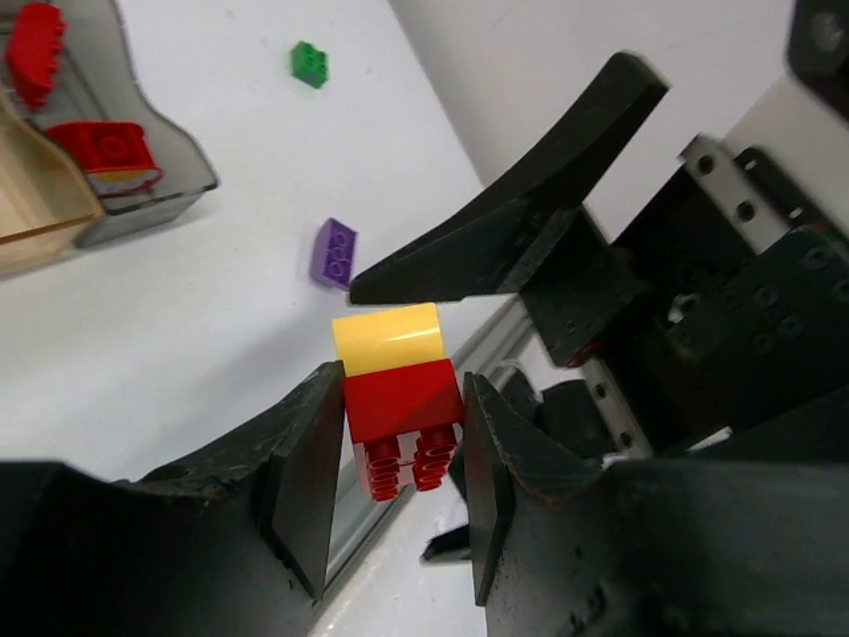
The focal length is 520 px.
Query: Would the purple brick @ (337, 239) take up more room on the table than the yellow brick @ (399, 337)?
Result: yes
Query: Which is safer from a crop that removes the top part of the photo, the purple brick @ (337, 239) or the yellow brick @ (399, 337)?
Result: the yellow brick
